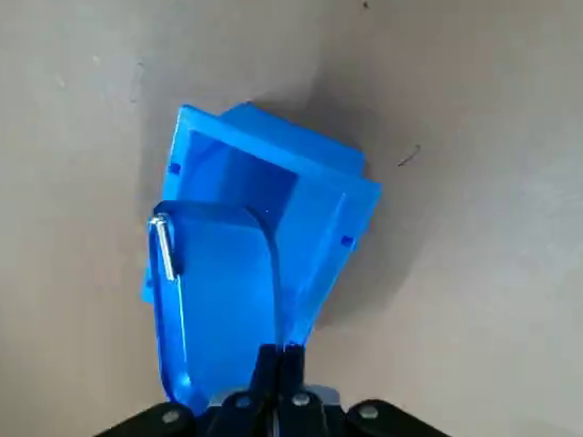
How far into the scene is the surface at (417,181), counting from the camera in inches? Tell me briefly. I'd say 10.9in.
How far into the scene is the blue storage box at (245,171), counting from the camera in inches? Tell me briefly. I'd say 11.6in.
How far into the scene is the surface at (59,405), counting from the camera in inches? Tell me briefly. I'd say 20.2in.
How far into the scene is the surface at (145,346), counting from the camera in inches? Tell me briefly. I'd say 16.7in.
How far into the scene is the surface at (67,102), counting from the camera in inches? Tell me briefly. I'd say 12.5in.
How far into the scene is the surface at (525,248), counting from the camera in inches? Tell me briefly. I'd say 11.0in.
